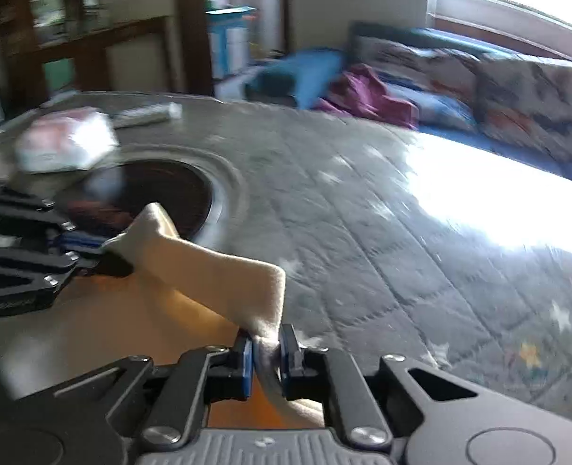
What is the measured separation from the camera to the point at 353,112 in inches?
50.74

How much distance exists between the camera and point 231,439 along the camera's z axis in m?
0.054

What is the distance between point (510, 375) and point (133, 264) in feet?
0.899

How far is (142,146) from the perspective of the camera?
18.28 inches

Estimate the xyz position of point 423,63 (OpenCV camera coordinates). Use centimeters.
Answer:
(66.0, -80.0, 143.4)

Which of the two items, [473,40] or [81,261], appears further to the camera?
[473,40]

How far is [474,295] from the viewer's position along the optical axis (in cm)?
25.0

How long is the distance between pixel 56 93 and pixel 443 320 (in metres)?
4.456

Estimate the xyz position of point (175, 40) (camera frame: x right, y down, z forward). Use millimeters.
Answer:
(-770, -1384, 2157)

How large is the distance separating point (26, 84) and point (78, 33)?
1856 millimetres

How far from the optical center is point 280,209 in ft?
1.107

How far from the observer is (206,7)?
211.2cm

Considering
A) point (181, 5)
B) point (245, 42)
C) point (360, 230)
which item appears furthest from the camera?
point (245, 42)

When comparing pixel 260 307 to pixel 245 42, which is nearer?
pixel 260 307

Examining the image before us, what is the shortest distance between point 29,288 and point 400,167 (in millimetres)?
391

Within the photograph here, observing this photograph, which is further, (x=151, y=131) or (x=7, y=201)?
(x=151, y=131)

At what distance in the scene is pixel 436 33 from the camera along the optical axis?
4.917ft

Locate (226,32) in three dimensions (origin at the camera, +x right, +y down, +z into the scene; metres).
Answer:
(-0.510, -1.836, 2.805)

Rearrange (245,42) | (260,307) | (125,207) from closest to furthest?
(260,307), (125,207), (245,42)

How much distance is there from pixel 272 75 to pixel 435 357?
1.219 m

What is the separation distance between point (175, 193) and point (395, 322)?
0.259 m

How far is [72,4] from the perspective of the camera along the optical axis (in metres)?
2.335

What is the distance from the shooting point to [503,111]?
134.3 centimetres
